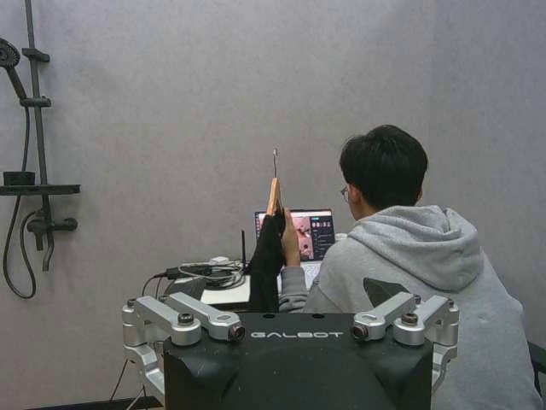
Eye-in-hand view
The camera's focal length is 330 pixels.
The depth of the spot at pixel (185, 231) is 1.60 m.
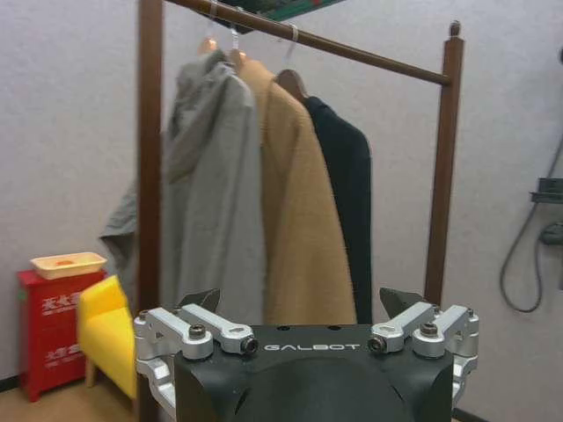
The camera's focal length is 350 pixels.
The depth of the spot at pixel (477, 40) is 1.57 m.
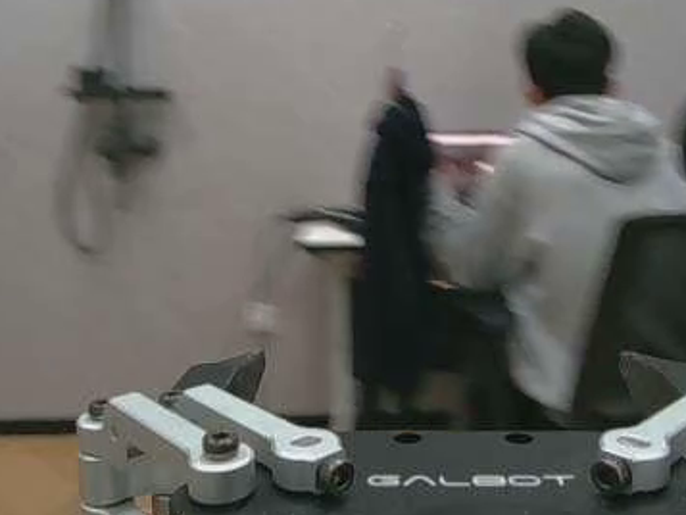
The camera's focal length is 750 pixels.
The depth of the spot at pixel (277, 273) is 2.47 m.
